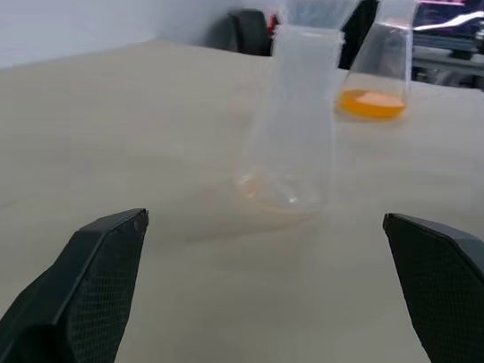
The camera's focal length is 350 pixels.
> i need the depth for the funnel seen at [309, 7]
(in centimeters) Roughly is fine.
20 cm, roughly.
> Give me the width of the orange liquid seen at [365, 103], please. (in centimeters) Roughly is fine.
That'd be about 3 cm.
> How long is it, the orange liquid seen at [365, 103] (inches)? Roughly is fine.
Around 3 in long.
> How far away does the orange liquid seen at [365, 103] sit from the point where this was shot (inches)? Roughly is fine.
I'd say 18 in.
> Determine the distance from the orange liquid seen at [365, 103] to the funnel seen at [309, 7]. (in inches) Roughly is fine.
About 12 in.
